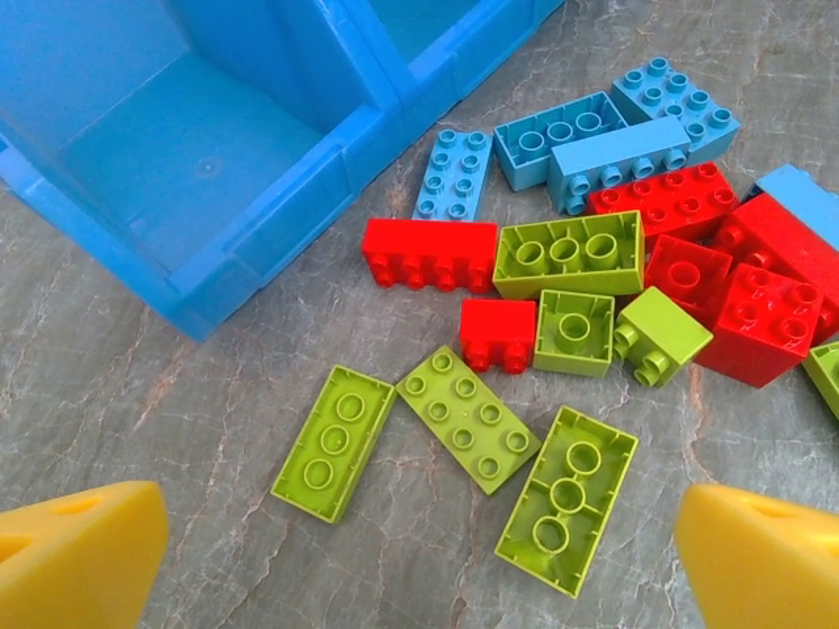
**After rotating the image 180 degrees, does the green lego near column 555, row 527 appear to the left of the long green brick near column 319, row 477?
(1) no (2) yes**
2

**Dragging the mouse pointer from the light blue brick near column 631, row 153 to the long green brick near column 319, row 477 in this image, which way would it move, left or right?
(1) left (2) right**
1

